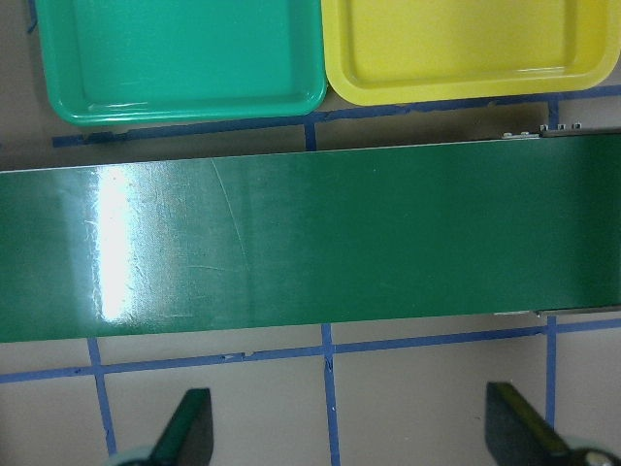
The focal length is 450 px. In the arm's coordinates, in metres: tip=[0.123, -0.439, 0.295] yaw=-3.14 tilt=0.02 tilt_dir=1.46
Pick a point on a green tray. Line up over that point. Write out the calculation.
Green tray: at (134, 60)
Spot straight below the gripper: (328, 270)
Offset right in the picture ≈ -0.178 m
Offset up in the picture ≈ 0.190 m
Picture right, in the arm's axes = (cos(yaw), sin(yaw)) = (cos(-3.14), sin(-3.14)) = (-1.000, -0.002)
Picture up, in the arm's axes = (-sin(yaw), cos(yaw)) = (0.002, -1.000)
Move = offset right · picture right + offset up · picture up = -0.178 · (-1.000, -0.002) + 0.190 · (0.002, -1.000) = (0.178, -0.190) m
Target = tip + move = (0.123, -0.439) + (0.178, -0.190) = (0.301, -0.629) m
Length of the move = √(0.178² + (-0.190)²) = 0.260 m
Lined up before the move (within 0.02 m)? 0.260 ≥ 0.02, so no
